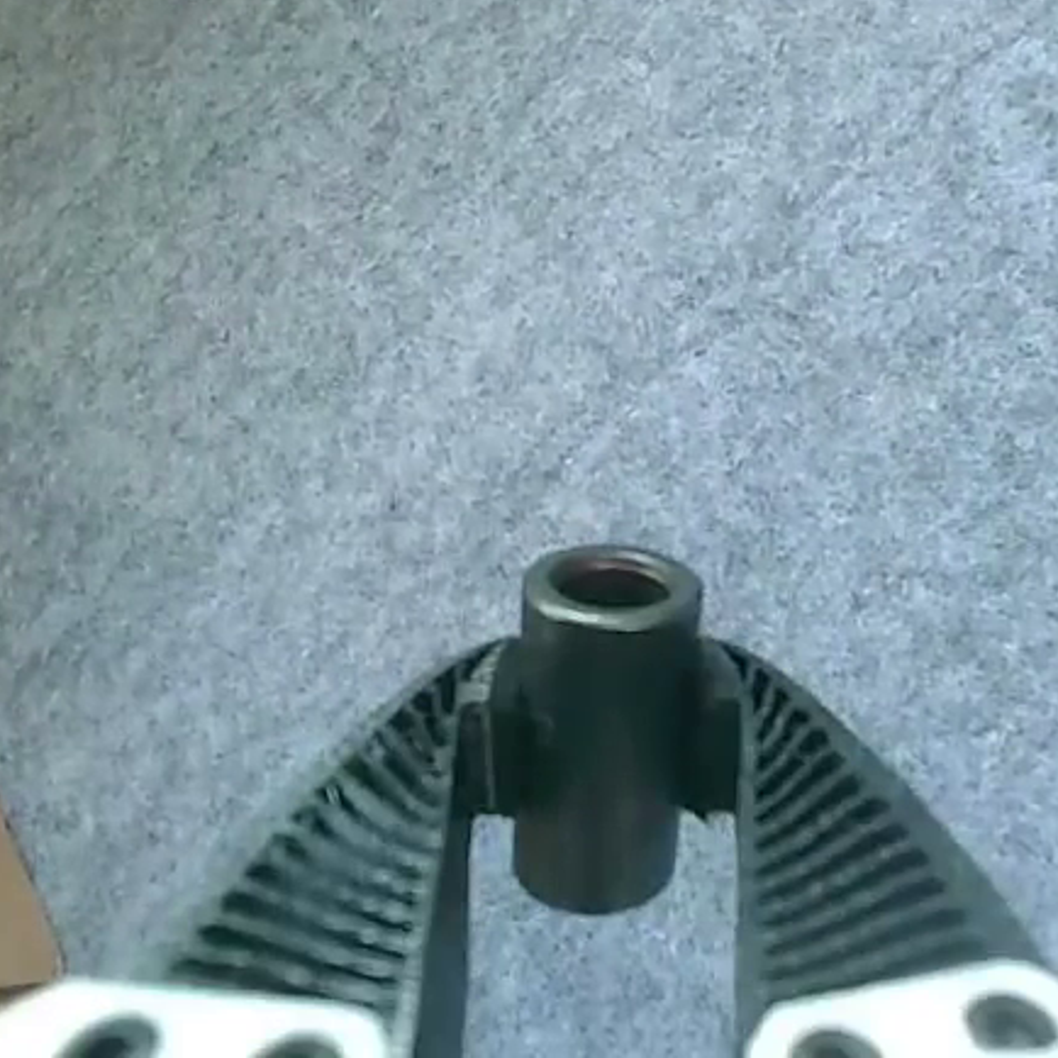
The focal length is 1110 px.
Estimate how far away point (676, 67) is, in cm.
23.5
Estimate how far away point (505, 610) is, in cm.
20.6
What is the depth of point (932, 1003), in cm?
7.7
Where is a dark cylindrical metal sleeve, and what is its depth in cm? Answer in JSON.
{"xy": [603, 666], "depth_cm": 11.0}
